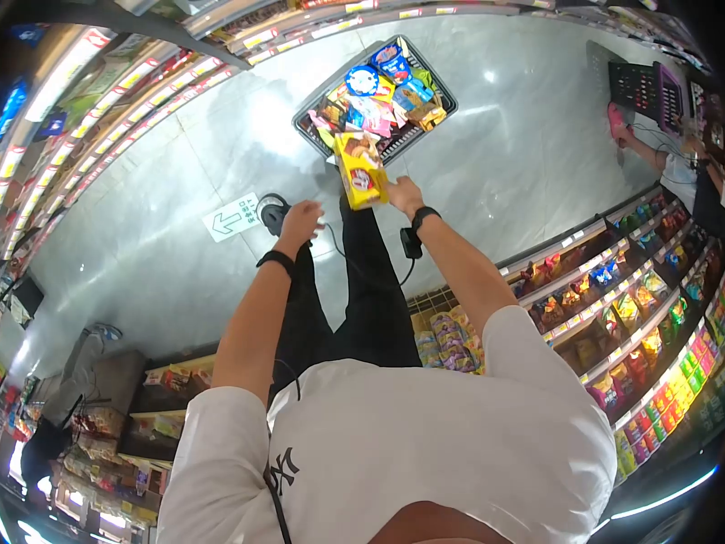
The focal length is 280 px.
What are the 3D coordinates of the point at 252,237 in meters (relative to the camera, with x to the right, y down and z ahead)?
(-0.535, -0.168, 1.283)

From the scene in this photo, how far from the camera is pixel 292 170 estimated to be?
1.108m

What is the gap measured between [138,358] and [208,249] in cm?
118.1

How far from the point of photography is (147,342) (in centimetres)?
149.9

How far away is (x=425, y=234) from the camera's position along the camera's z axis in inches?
19.84

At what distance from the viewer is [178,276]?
130.4 centimetres

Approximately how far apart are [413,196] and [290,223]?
0.261 meters

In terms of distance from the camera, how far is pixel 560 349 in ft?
3.558

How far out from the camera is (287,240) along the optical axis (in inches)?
19.69

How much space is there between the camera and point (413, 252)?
0.546 metres

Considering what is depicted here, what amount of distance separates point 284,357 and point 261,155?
87.3cm

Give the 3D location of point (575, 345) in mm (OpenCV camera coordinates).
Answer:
(1125, 380, 1102)

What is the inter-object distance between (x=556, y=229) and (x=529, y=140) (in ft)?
2.093

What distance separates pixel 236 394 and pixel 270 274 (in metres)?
0.191

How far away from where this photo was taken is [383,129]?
823 mm

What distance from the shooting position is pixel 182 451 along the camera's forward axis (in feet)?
0.657

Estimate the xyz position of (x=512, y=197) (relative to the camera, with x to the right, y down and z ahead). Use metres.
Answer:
(0.786, -0.379, 1.260)

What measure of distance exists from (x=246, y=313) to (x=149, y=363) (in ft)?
6.614
